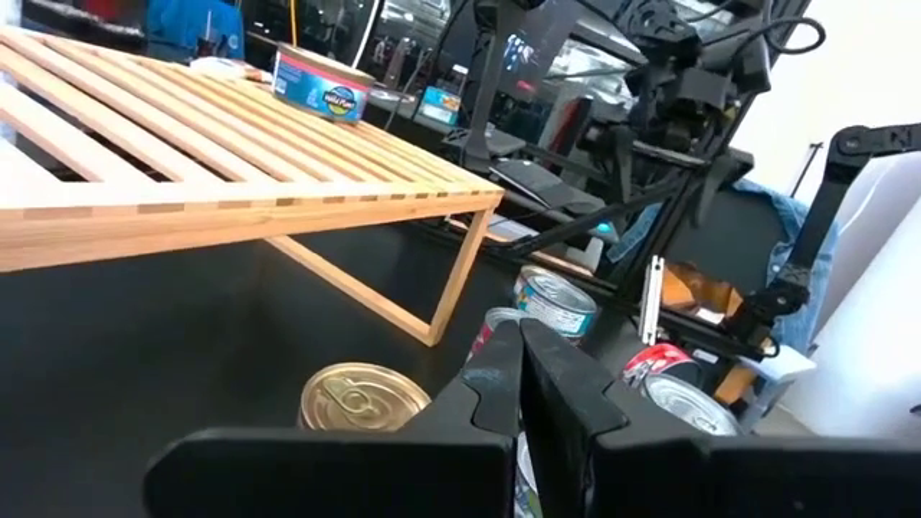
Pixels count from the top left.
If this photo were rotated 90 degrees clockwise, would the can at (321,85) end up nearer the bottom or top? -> Top.
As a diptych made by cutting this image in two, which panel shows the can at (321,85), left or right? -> Left.
